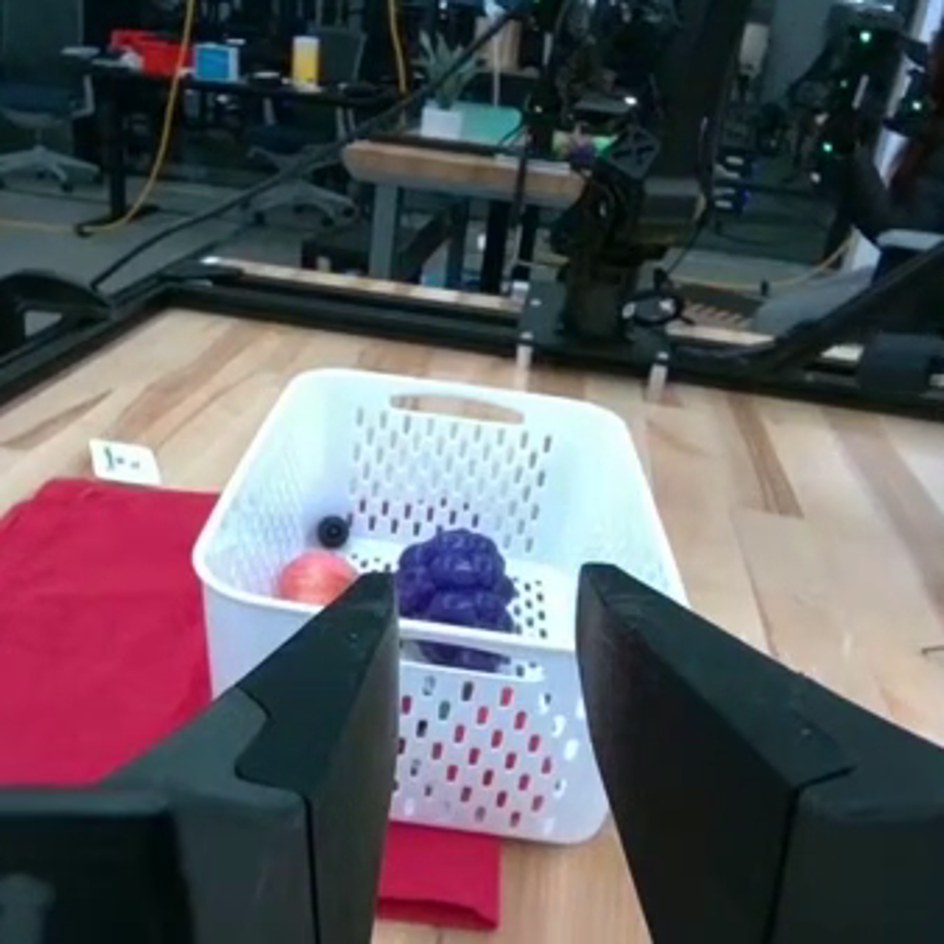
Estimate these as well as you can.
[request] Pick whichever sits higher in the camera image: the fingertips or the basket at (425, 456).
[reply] the basket at (425, 456)
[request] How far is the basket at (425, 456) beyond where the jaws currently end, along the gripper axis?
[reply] 33.2 centimetres
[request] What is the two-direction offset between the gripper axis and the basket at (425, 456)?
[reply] right by 0.1 centimetres, then down by 10.4 centimetres
